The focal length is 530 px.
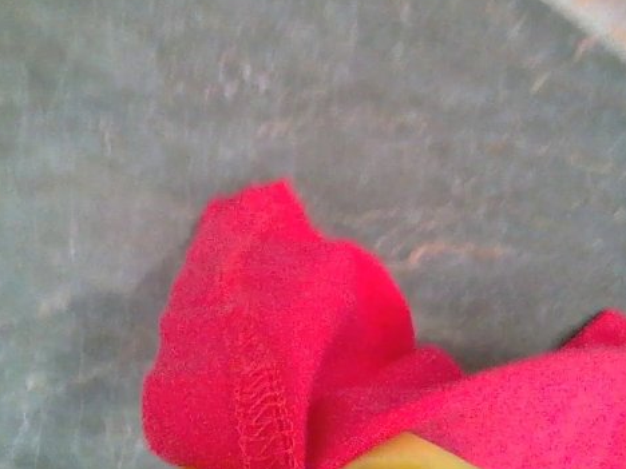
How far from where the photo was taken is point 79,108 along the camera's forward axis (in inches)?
12.32

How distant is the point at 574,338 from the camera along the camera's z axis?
0.43 meters

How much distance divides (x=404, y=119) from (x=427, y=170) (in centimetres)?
4.2

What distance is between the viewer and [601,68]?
488mm

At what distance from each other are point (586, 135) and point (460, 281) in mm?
194

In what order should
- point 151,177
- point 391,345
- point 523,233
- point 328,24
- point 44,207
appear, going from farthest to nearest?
point 523,233 → point 328,24 → point 391,345 → point 151,177 → point 44,207

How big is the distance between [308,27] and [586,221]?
28.6 cm

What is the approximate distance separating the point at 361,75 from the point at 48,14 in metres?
0.21

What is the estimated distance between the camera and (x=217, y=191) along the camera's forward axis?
337 mm

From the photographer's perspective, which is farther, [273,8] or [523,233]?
[523,233]

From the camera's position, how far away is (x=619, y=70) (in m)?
0.50

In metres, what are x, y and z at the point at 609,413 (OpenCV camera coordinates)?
(0.180, 0.109, 0.317)

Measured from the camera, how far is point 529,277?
1.385 ft

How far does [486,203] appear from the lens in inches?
16.39

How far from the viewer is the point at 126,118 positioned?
322 mm

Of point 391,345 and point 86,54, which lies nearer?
point 86,54

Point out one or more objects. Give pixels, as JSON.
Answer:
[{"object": "t-shirt", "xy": [276, 362]}]

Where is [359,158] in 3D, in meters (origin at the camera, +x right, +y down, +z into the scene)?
(0.033, -0.055, 0.379)
